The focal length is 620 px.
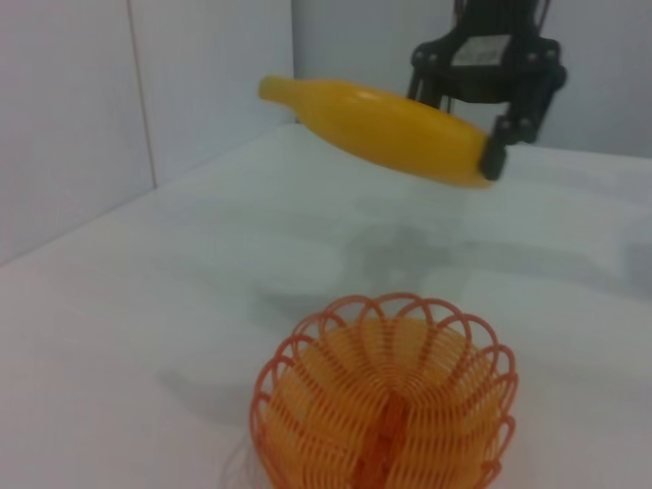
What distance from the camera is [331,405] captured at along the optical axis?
342mm

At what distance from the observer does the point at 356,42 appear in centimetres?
93.0

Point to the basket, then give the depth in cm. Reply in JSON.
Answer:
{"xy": [387, 409], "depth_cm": 34.9}

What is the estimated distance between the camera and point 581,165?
2.594ft

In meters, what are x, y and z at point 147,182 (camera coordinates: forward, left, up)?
(0.695, 0.192, 0.072)

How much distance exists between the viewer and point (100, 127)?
24.22 inches

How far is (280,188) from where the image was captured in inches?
28.05

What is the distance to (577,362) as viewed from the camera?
411 millimetres

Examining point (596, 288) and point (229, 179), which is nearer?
point (596, 288)

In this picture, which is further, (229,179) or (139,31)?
(229,179)

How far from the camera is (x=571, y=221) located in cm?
62.5

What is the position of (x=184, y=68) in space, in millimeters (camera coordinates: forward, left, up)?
(721, 155, 207)

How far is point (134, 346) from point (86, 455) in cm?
10.2

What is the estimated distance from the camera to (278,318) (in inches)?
18.08

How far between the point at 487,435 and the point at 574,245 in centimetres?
33.0

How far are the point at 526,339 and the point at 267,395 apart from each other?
211 millimetres

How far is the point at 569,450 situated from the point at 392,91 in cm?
69.5

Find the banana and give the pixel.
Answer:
(377, 126)

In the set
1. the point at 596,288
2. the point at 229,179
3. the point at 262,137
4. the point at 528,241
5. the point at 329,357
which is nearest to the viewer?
the point at 329,357
